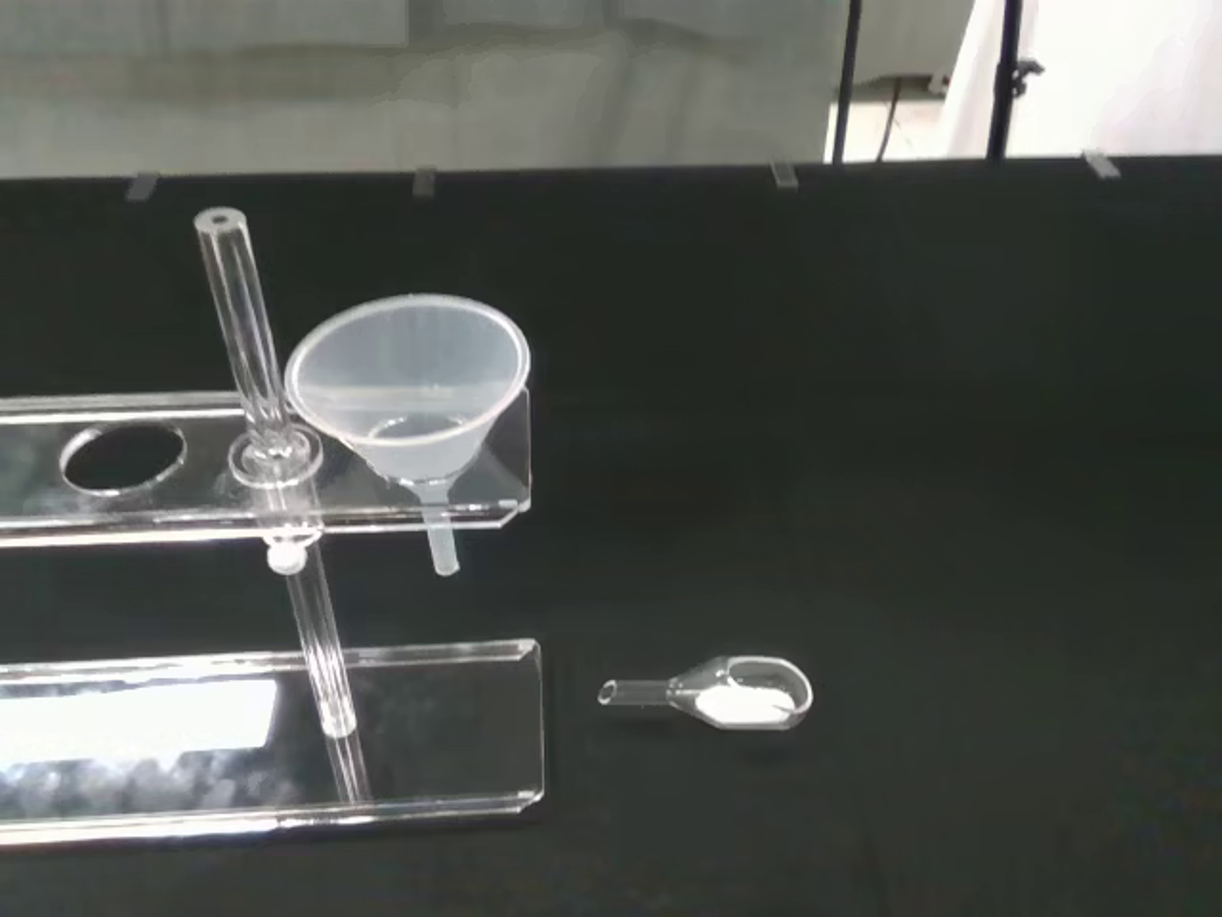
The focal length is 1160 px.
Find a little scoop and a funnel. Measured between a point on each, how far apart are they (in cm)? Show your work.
Little scoop: at (732, 692), depth ~ 58.6 cm
Funnel: at (405, 377), depth ~ 47.9 cm
Gap in the image plane ~ 20.9 cm
Depth gap = 58.6 - 47.9 = 10.7 cm
Distance = sqrt(gap in the image plane**2 + depth gap**2) = sqrt(20.9**2 + 10.7**2) = 23.5 cm
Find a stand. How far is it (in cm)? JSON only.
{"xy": [319, 736], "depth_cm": 57.1}
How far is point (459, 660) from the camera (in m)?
0.609
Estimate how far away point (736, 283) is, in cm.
88.9
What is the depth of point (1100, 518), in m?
0.703
